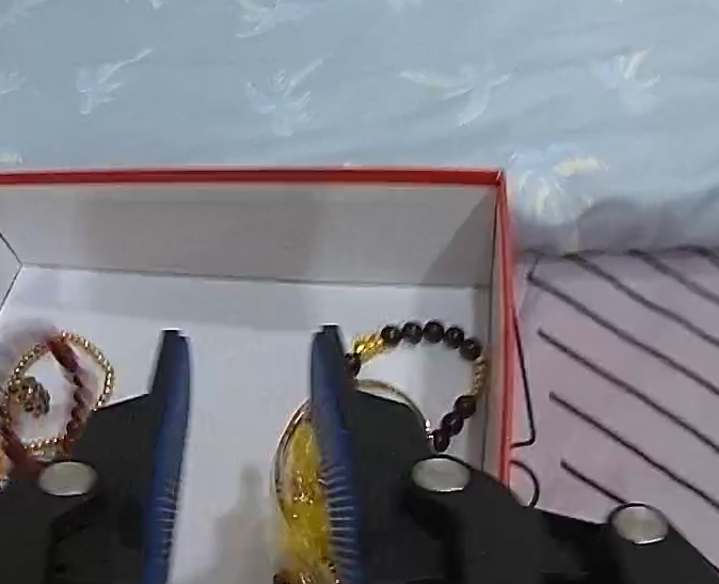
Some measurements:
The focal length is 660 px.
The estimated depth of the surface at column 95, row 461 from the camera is 0.085 metres.
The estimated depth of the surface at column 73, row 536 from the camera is 0.072 metres.
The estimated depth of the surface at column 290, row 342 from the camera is 0.259 metres.
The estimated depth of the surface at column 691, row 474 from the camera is 0.208 metres.
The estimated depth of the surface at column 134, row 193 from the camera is 0.241 metres.
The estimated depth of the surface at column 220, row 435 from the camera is 0.240 metres.
